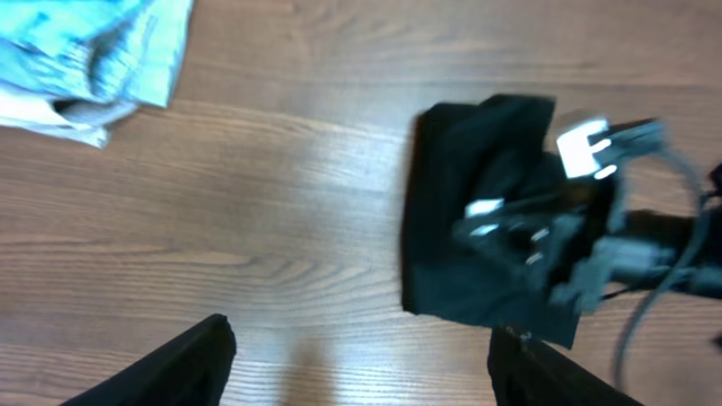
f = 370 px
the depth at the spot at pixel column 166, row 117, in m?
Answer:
Approximately 0.39 metres.
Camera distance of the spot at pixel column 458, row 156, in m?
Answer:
Approximately 0.42 metres.
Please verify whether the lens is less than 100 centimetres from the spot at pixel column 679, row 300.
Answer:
Yep.
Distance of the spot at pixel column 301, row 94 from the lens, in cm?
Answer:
Approximately 41 centimetres.
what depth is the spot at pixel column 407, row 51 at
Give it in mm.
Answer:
Approximately 419 millimetres.
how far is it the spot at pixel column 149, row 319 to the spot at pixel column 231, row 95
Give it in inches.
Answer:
Approximately 10 inches.
